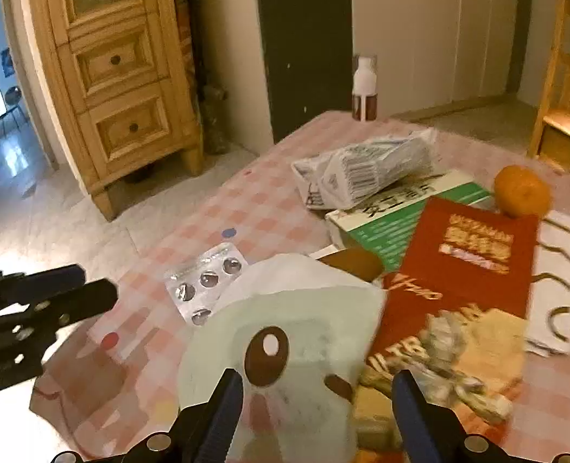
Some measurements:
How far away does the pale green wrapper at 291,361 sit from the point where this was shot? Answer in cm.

13.1

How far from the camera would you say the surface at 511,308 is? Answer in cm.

14.4

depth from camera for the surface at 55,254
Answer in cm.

104.3

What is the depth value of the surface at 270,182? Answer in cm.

32.0

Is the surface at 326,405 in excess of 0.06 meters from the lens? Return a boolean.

true

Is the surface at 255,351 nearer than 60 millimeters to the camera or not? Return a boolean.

false

